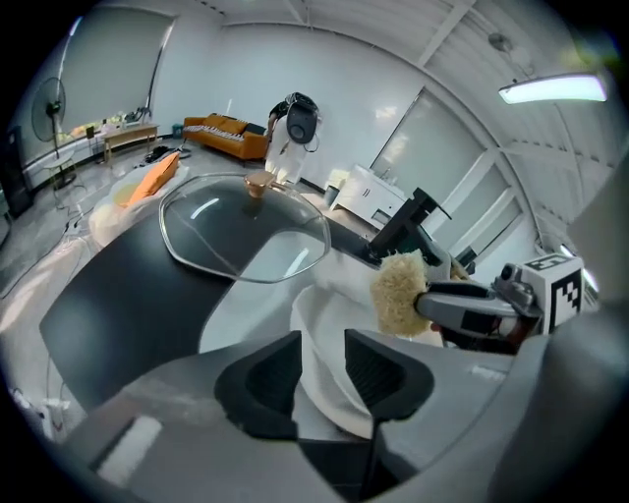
the point at (451, 238) observed depth: 8 ft
shallower of the point at (237, 148) and the point at (348, 268): the point at (348, 268)
the point at (374, 139) depth value: 6 ft
camera range to the point at (216, 154): 6 ft
